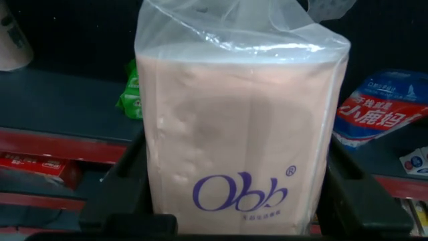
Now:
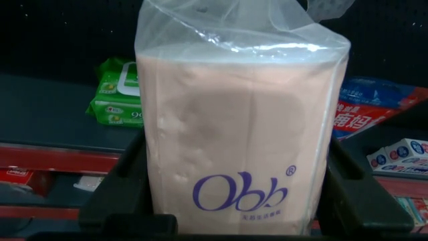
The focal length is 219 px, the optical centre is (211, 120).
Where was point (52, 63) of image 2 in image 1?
[86, 61]
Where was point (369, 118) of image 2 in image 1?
[403, 116]
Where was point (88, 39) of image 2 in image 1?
[119, 37]
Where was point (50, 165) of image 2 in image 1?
[80, 155]
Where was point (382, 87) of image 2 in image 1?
[418, 81]
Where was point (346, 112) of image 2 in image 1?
[376, 109]
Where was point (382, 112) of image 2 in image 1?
[417, 109]
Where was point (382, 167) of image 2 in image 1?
[417, 170]
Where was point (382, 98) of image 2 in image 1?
[418, 93]
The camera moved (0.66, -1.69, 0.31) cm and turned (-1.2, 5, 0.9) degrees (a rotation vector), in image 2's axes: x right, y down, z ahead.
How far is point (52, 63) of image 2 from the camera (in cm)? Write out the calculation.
Match in image 1: (86, 61)
Lens distortion: small
Corrected for the turn = (86, 61) rotated by (1.2, -5, -0.9) degrees = (57, 55)
Disparity in y = 55 - 63 = -8 px, too small to triangulate
Depth ≈ 39.7 cm
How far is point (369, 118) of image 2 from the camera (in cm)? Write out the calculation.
Match in image 1: (403, 116)
Lens distortion: small
Corrected for the turn = (403, 116) rotated by (1.2, -5, -0.9) degrees = (372, 109)
Disparity in y = 109 - 118 = -9 px, too small to triangulate
Depth ≈ 38.5 cm
